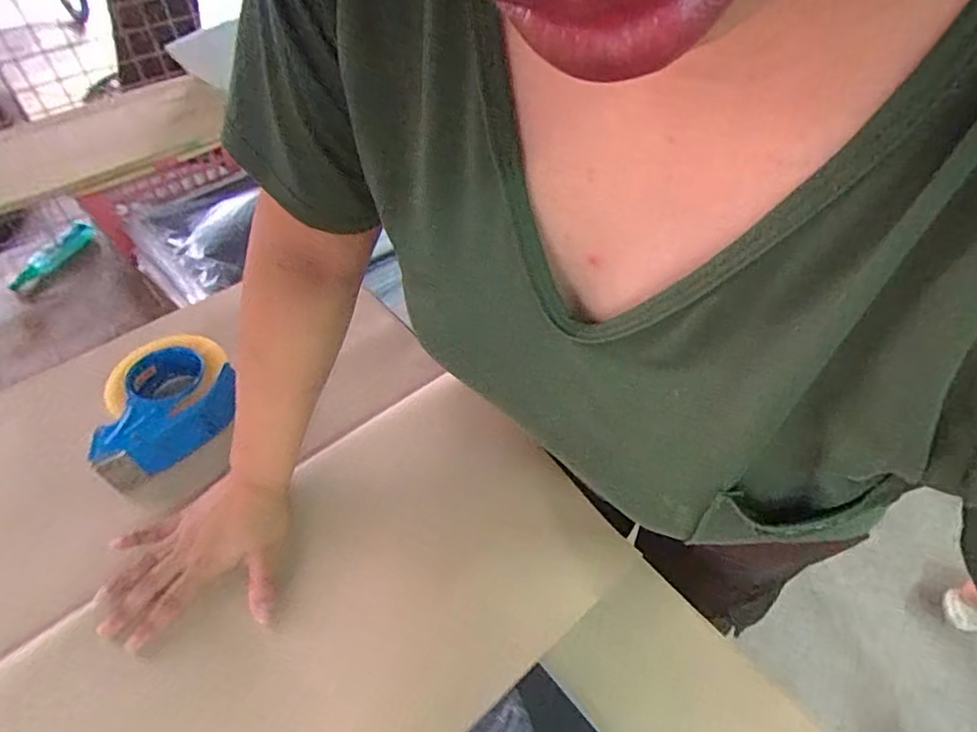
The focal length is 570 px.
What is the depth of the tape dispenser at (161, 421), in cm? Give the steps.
Opposite edges: (163, 337), (163, 507)
Physical size: about 19.2 cm
Size in the image = 507 - 337 = 170 px
Depth = focal length * physical size / size in the image = 570 * 19.2 / 170 = 64.4 cm
